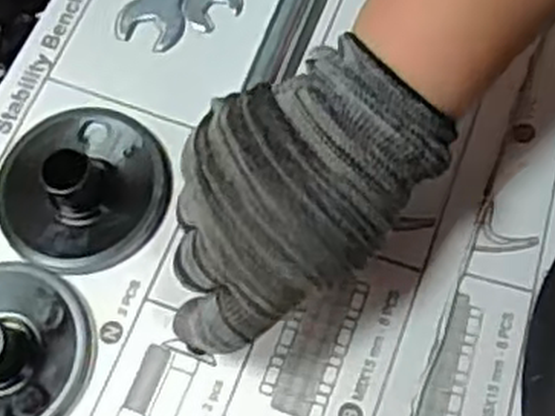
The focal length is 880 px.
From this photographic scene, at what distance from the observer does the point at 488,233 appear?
0.374 m

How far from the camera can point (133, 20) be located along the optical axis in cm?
41.9

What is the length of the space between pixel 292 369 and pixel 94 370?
8.0 centimetres

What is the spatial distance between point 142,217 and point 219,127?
8.8cm

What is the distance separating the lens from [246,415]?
14.24 inches

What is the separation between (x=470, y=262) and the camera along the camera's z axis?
0.372 metres

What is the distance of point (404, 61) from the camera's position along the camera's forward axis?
0.325 meters

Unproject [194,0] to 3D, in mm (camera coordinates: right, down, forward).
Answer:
(-39, -99, 418)

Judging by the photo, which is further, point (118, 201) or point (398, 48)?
point (118, 201)

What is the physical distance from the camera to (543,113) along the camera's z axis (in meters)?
0.387

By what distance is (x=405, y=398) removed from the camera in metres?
0.358

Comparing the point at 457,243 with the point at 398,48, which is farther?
the point at 457,243

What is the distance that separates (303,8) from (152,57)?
0.246 feet

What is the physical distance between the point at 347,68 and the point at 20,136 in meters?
0.168

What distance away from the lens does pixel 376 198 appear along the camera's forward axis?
311mm

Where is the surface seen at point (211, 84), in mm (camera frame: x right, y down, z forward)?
(-30, -57, 407)

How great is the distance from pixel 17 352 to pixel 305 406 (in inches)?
4.67

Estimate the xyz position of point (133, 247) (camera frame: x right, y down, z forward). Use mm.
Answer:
(-60, 15, 387)

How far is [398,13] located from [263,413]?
0.544ft

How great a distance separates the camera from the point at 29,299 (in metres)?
0.382
